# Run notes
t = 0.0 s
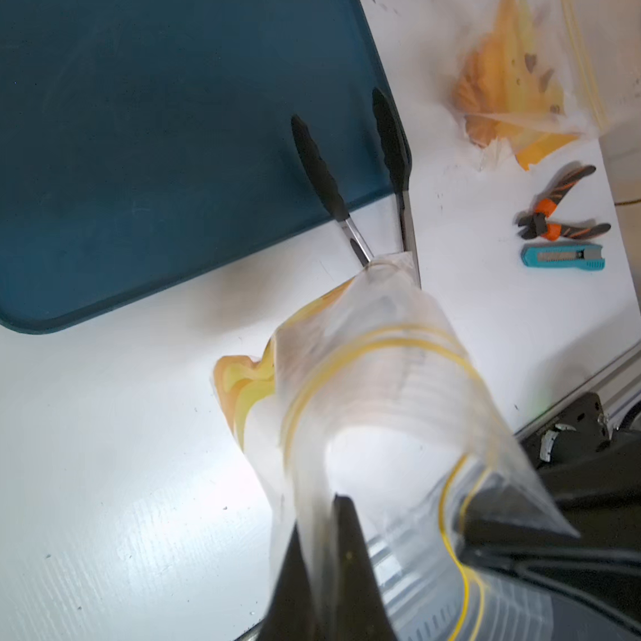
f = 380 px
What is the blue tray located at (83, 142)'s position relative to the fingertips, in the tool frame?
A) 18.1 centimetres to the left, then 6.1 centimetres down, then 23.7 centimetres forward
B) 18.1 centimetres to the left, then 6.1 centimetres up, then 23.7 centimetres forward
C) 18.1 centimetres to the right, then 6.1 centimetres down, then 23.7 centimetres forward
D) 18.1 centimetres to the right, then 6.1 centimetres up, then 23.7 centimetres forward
B) 18.1 centimetres to the left, then 6.1 centimetres up, then 23.7 centimetres forward
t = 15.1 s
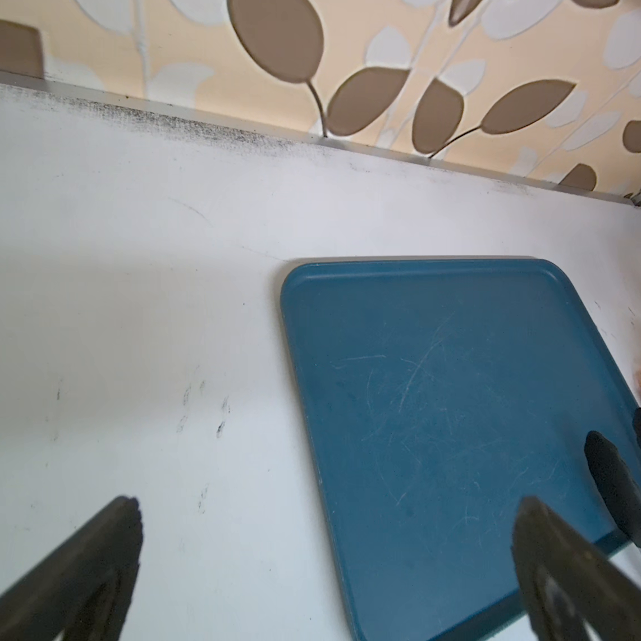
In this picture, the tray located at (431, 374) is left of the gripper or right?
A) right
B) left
A) right
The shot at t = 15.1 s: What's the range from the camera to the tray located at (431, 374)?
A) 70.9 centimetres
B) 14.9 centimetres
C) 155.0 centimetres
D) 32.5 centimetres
D) 32.5 centimetres
